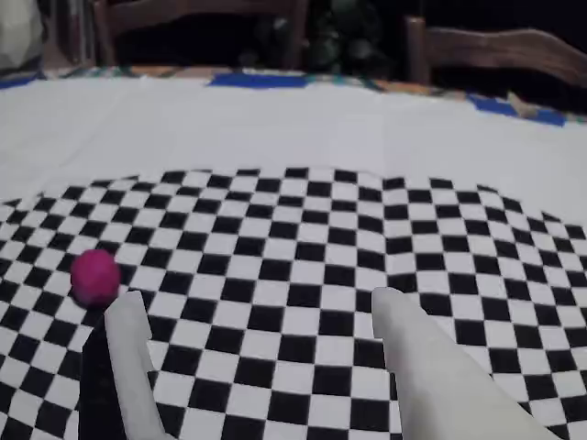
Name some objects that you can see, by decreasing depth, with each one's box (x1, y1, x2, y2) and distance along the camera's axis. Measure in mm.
- wooden chair: [405, 17, 587, 87], 648 mm
- magenta ball: [71, 249, 120, 305], 258 mm

